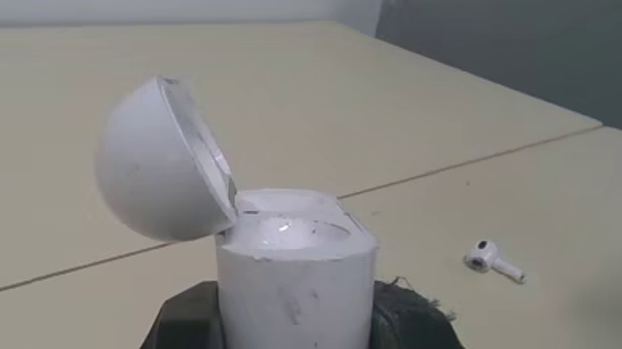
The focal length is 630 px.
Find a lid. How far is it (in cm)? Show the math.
Location: (165, 184)
Edges: (123, 101), (195, 238)
Size in pixels = sqrt((195 - 123)^2 + (238 - 101)^2) = 155 px
Physical size: about 1.9 cm
Depth = focal length * physical size / size in pixels = 630 * 1.9 / 155 = 7.7 cm
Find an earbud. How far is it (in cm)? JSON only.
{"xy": [483, 257], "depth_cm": 32.3}
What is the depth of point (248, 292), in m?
0.074
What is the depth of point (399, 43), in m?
0.908
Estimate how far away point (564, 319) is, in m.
0.300
